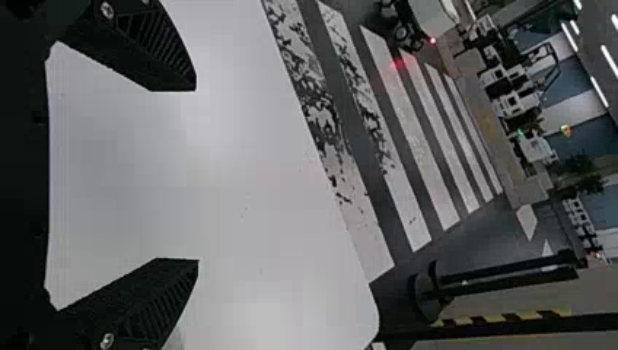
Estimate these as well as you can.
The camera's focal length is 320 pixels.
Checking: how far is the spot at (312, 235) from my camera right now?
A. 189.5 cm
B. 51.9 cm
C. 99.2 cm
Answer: B
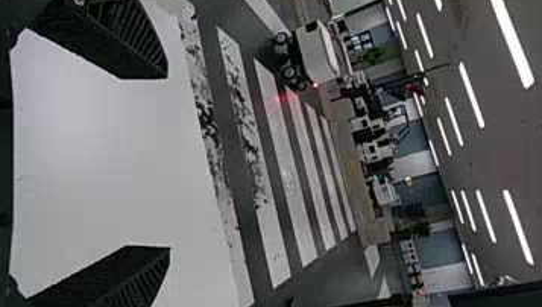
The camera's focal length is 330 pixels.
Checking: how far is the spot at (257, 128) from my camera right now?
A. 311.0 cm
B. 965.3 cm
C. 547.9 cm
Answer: A
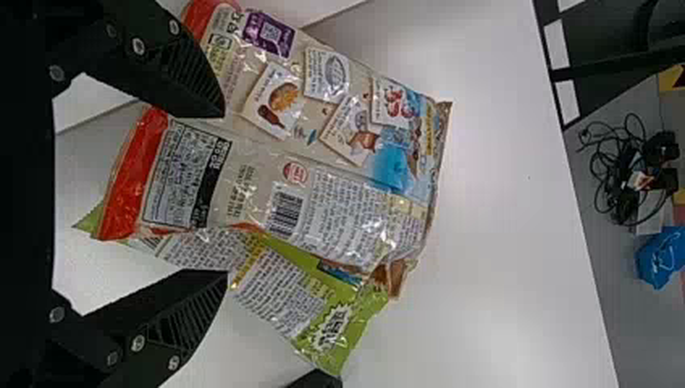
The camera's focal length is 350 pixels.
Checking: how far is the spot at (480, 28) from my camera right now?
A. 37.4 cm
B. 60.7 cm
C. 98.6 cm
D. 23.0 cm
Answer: A
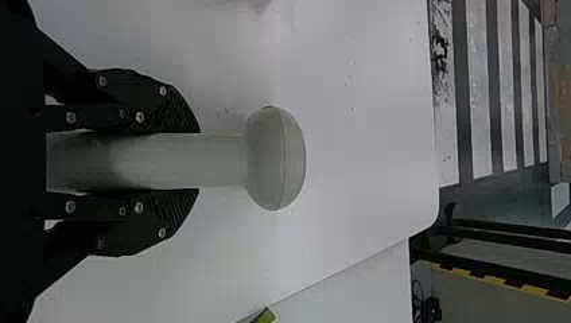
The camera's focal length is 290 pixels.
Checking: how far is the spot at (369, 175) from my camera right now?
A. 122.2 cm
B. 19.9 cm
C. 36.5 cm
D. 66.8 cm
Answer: C
